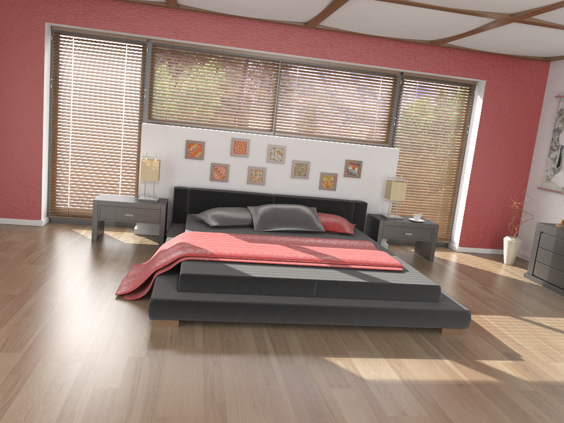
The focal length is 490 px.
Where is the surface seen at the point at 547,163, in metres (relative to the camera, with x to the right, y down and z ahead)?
(3.15, -0.56, 5.79)

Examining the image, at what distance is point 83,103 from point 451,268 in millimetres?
4354

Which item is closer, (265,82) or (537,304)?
(537,304)

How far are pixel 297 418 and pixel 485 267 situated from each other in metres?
3.93

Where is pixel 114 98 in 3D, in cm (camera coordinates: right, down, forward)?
(-182, -122, 531)

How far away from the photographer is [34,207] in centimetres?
522

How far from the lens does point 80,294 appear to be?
11.4 feet

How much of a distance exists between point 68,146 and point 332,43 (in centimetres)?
311

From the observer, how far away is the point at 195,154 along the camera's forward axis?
17.4 ft

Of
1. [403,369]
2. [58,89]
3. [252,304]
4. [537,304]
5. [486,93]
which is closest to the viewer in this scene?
[403,369]

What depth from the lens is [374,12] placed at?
4165 millimetres

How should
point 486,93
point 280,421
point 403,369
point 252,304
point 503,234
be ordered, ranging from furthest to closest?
point 503,234, point 486,93, point 252,304, point 403,369, point 280,421

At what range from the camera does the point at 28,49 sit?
4.93m

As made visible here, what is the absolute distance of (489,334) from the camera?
3.52 m

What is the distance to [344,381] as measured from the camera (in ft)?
8.64

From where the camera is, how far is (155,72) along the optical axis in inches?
210

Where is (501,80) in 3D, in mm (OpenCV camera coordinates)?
(2621, -1562, 5832)

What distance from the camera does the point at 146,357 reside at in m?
2.66

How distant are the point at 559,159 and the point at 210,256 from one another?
4.35 meters

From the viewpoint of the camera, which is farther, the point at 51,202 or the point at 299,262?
the point at 51,202

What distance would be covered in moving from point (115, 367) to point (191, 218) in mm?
2531

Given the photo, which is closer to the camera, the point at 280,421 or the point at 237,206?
the point at 280,421

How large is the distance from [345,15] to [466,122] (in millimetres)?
2460
